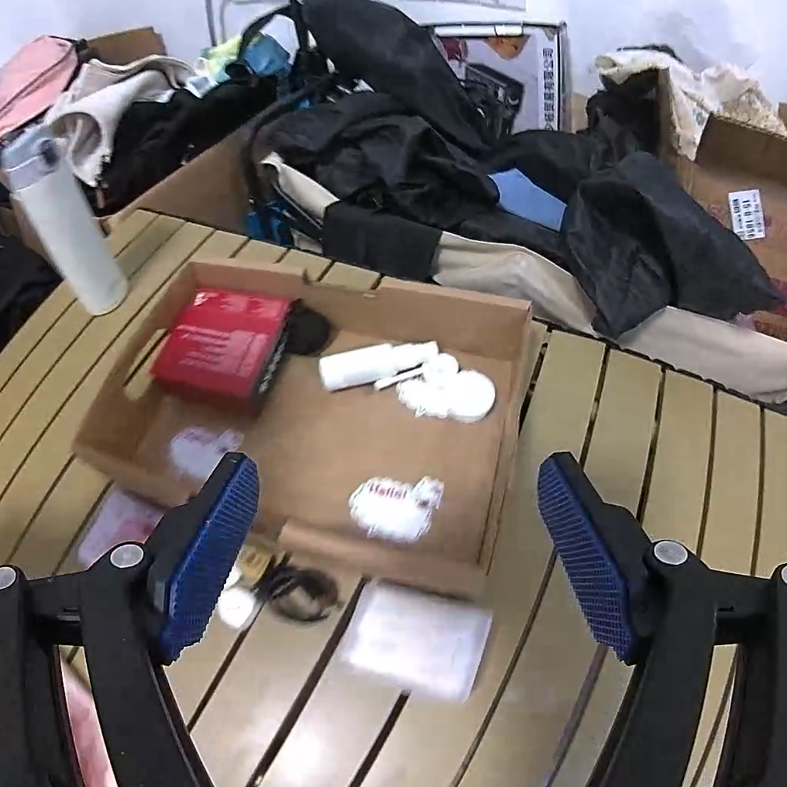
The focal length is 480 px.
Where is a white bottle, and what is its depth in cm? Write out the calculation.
Location: (369, 367)
Endpoints: (318, 375), (438, 351)
Apparent size = sqrt((438 - 318)^2 + (375 - 351)^2) = 122 px
Physical size ≈ 9.9 cm
Depth = focal length * physical size / apparent size = 480 * 9.9 / 122 = 39.0 cm
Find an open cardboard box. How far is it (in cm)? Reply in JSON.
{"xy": [508, 427], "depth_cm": 30.3}
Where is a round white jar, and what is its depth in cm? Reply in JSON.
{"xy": [459, 396], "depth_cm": 37.2}
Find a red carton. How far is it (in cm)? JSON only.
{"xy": [225, 340], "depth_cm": 39.0}
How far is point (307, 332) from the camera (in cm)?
40.7
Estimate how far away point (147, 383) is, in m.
0.38
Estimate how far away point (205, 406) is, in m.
0.39
